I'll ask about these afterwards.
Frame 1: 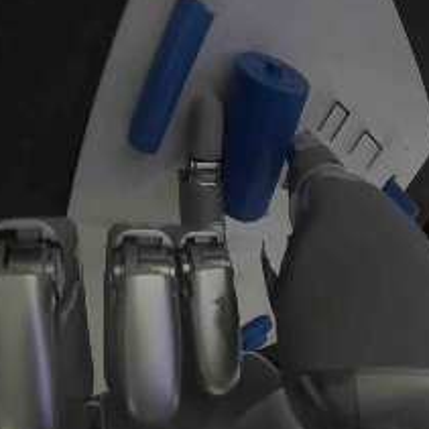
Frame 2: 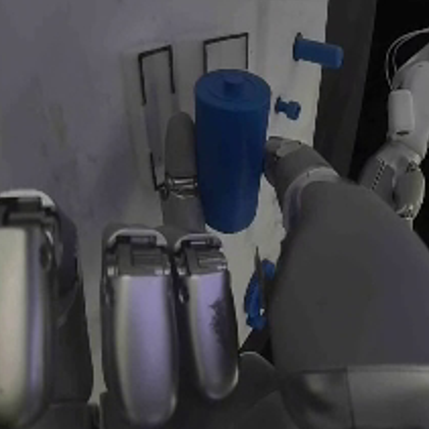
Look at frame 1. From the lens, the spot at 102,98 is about 101 millimetres away.
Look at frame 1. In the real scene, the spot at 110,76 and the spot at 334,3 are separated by 112 millimetres, point to point.
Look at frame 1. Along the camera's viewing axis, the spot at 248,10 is 103 millimetres out.
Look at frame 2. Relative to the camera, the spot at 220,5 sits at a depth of 145 millimetres.
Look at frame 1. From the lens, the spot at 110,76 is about 97 millimetres away.
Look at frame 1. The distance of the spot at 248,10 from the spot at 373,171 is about 185 millimetres.
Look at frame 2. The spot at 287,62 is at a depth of 216 millimetres.
